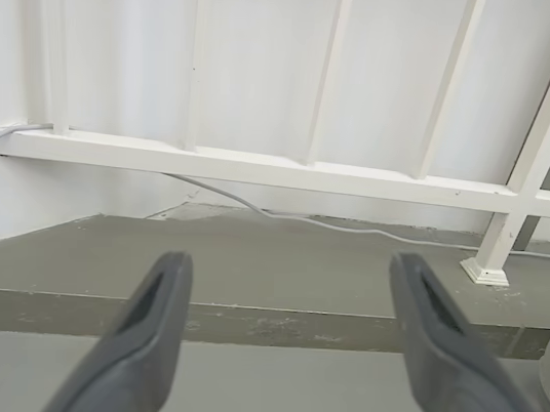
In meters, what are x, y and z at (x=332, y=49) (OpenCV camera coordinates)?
(0.083, -0.222, 0.730)

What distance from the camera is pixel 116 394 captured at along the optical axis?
0.248 ft

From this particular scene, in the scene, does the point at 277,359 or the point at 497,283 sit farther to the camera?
the point at 497,283

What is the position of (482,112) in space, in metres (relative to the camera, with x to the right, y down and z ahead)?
(0.427, -0.192, 1.045)

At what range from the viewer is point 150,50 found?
2.829 feet

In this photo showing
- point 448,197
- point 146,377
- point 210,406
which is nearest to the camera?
point 146,377

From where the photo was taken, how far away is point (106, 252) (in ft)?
2.690

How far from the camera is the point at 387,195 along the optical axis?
829 millimetres

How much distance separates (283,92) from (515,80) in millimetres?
465

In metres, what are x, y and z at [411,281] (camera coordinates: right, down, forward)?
(0.026, 0.015, 0.096)

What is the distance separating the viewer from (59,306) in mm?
712

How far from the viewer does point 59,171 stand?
82.7cm

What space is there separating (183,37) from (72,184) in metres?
0.322

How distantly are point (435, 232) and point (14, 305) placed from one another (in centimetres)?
82.1

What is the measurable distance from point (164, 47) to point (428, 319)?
34.53 inches

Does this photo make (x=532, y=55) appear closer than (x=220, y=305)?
No

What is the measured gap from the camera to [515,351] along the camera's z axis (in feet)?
2.775

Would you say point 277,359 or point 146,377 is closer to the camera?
point 146,377

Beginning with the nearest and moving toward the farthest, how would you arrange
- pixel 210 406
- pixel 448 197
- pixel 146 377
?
pixel 146 377 → pixel 210 406 → pixel 448 197

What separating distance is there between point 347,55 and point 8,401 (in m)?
0.798

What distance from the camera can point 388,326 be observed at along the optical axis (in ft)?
2.591

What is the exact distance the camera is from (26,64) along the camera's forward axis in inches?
28.04

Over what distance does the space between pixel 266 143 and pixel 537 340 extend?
0.621 metres
